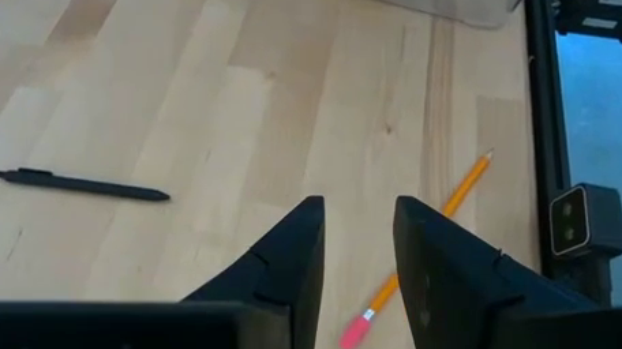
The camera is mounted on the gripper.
Question: Pushing the black pen located at (23, 176) in a straight line until it touches the pencil located at (358, 330): which way does the black pen located at (23, 176) travel in the camera's view, right or left?
Answer: right

Question: Which side border of the image, right or left, has less space between it and the black pen located at (23, 176)?
Answer: left

